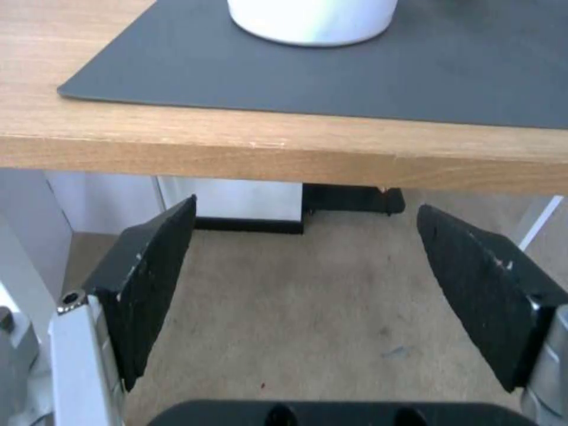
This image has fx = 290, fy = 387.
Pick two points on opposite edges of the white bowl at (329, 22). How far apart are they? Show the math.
Physical span ≈ 16.1 cm
Opposite edges: (236, 22), (390, 22)
Span in the image = 390 - 236 = 154 px
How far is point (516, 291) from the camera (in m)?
0.076
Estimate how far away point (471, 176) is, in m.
0.195
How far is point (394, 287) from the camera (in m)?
1.081
